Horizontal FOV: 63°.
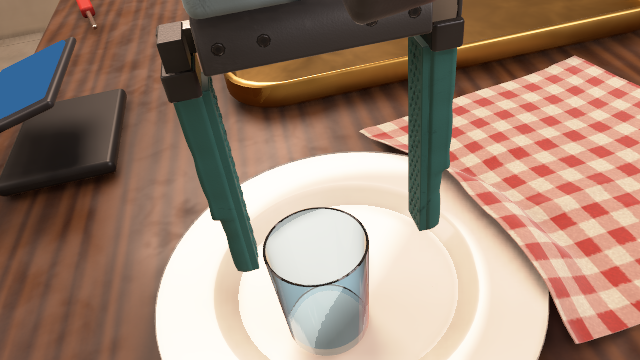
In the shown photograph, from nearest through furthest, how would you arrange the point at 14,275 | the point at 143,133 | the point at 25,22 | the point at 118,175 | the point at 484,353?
the point at 484,353 < the point at 14,275 < the point at 118,175 < the point at 143,133 < the point at 25,22

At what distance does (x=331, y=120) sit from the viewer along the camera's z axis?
526 millimetres

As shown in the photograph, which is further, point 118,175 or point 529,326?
point 118,175

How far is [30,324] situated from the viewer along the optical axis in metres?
0.372

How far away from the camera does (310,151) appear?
0.491 metres

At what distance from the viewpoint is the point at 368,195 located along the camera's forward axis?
16.53 inches

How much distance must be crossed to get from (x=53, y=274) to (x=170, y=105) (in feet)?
0.794

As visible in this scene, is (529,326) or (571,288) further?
(571,288)

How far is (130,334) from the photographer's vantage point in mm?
356

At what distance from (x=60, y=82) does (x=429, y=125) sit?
1.266 ft

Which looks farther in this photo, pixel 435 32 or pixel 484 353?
pixel 484 353

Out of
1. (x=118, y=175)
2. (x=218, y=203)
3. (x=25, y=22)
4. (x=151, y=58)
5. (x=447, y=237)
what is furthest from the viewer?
(x=25, y=22)

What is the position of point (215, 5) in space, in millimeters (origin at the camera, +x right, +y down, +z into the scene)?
(-32, -54, 160)

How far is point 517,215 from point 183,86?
10.64 inches

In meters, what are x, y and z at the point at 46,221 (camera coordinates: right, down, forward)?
(-0.241, 0.037, 0.457)

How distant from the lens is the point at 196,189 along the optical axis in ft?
1.533

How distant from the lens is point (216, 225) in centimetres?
40.4

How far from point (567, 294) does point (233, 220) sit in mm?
221

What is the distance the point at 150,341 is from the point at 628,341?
0.991 ft

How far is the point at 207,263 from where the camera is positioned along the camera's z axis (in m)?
0.376

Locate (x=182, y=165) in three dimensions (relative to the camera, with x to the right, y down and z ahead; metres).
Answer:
(-0.132, -0.014, 0.497)

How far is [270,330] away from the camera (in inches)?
13.38

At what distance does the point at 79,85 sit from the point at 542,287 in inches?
22.72
